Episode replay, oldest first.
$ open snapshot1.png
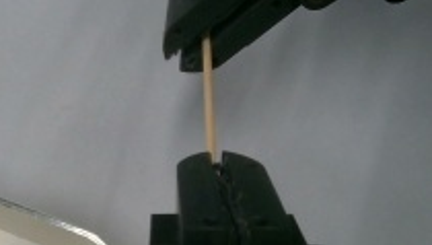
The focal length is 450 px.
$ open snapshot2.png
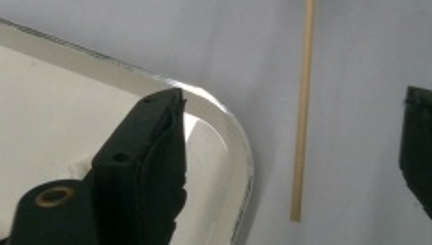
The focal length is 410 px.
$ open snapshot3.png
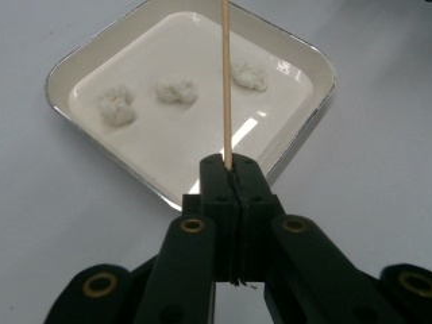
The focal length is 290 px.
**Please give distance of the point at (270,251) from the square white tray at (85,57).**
18.6 cm

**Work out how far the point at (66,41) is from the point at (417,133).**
26.3 cm

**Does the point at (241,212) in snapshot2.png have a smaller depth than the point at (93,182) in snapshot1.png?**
yep

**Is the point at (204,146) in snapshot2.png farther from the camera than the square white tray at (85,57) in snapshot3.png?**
nope

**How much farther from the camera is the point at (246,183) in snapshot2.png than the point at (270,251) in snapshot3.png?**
6.9 cm

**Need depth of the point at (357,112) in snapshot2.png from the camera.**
15.5 cm

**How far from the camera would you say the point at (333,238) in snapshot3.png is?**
16.8 cm

